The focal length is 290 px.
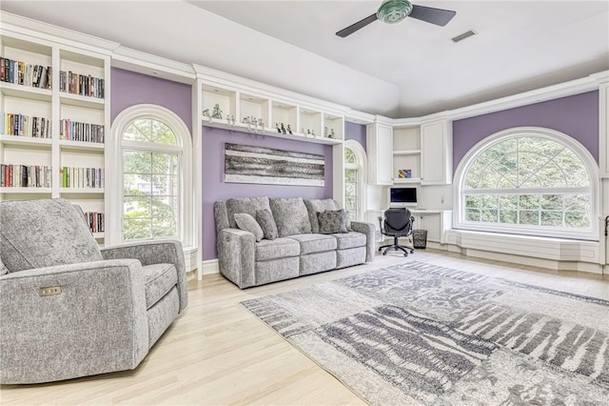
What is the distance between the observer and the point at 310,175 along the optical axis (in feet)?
16.0

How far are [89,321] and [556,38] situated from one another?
5.58m

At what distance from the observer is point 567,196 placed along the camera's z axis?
4332 millimetres

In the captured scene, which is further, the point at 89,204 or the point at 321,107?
the point at 321,107

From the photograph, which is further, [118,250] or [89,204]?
[89,204]

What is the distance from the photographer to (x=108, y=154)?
3043 millimetres

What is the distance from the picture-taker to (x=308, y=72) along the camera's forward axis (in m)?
4.34

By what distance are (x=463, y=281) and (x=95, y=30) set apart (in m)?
4.93

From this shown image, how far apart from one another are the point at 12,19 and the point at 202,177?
7.18 feet

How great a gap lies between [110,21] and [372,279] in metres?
4.01

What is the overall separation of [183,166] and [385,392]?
3349mm

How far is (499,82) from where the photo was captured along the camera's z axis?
15.1 ft

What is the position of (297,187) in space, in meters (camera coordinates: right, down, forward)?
(-0.12, -0.26, 4.75)

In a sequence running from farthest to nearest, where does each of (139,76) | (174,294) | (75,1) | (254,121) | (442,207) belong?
(442,207) → (254,121) → (139,76) → (75,1) → (174,294)

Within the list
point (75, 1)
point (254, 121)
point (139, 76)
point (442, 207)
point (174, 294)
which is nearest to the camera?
point (174, 294)

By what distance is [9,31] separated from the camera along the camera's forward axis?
2549mm

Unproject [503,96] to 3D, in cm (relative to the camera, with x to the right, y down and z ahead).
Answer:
(338, -180, 484)

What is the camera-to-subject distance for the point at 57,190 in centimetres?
275

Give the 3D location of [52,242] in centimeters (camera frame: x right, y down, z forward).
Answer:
(-155, 24, 176)

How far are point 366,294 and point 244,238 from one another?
1.44 m

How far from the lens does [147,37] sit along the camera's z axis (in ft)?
10.3

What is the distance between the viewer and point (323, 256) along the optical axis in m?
3.78

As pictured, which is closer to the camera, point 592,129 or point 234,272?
point 234,272
